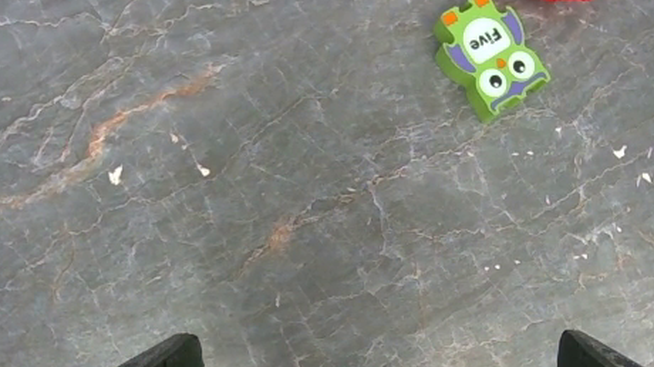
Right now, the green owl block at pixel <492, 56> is 28 centimetres from the gripper tips.
